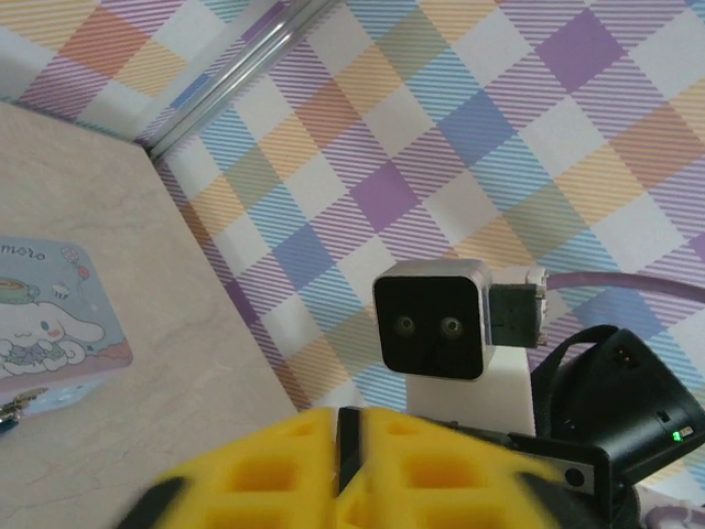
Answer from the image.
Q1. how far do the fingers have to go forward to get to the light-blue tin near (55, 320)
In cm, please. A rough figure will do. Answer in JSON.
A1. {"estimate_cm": 21}

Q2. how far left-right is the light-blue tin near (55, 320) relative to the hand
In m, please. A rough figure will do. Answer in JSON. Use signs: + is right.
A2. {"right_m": -0.23}

